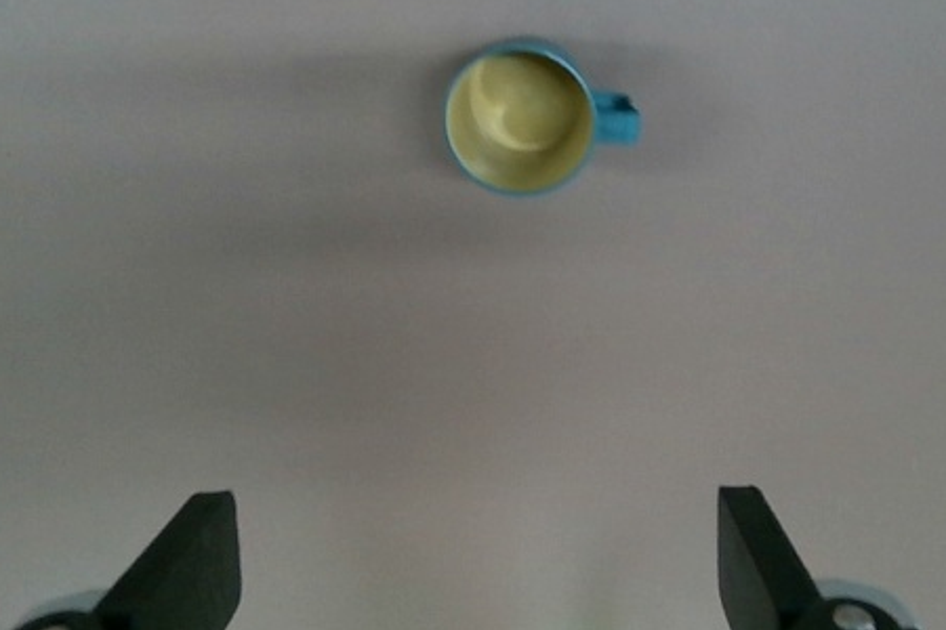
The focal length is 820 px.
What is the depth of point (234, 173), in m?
0.55
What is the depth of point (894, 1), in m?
0.50
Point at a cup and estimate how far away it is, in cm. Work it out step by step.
Position in the image: (524, 118)
Endpoints: (454, 157), (584, 81)
Size in pixels = sqrt((584 - 454)^2 + (157 - 81)^2) = 151 px
Physical size ≈ 9.7 cm
Distance = focal length * physical size / size in pixels = 820 * 9.7 / 151 = 52.7 cm
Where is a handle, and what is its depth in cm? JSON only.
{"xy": [619, 118], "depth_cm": 44.9}
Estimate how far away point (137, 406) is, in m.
0.60
